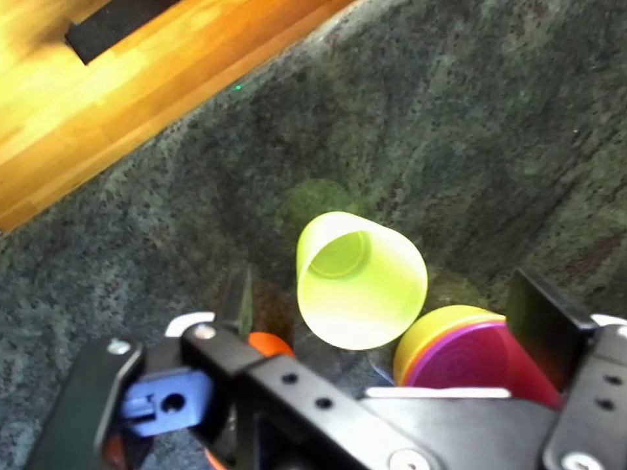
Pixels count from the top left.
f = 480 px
[request] More than 77 cm between the camera and the spot at pixel (27, 293)? Write 1 for yes and 0 for no.
[reply] 0
[request] Which of the two, the dark stone counter at (127, 248) or the spot at pixel (81, 140), is further from the camera?
[reply] The spot at pixel (81, 140)
[request] The spot at pixel (557, 236) or the spot at pixel (163, 188): which one is farther away from the camera?
[reply] The spot at pixel (557, 236)
[request] How far apart, point to point, are the spot at pixel (81, 140) and the dark stone counter at (127, 248)?
[reply] 97.4 cm
[request] Say how far the spot at pixel (226, 164) is from the spot at pixel (557, 236).
[reply] 26.3 cm
[request] What distance separates the spot at pixel (229, 237) from the camera?
[reply] 34.4 cm
